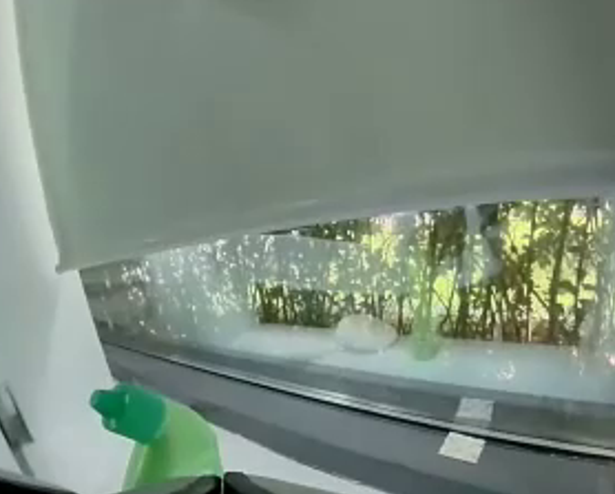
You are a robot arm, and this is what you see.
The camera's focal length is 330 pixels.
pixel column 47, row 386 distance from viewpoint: 0.490 m
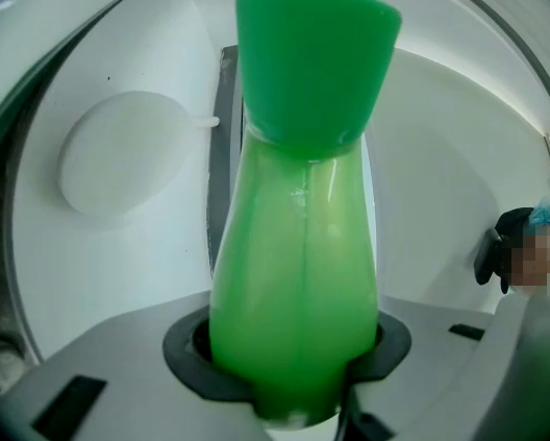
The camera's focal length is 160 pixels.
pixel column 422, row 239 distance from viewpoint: 0.199 m
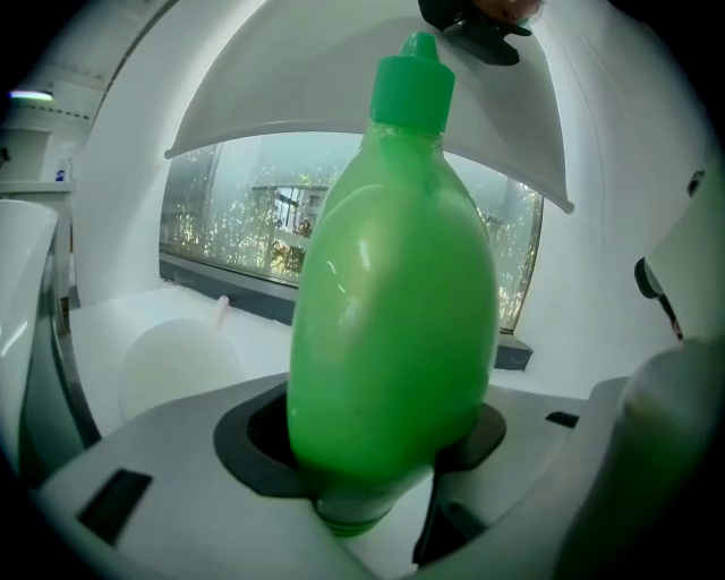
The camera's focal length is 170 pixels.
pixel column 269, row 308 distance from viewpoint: 0.280 m
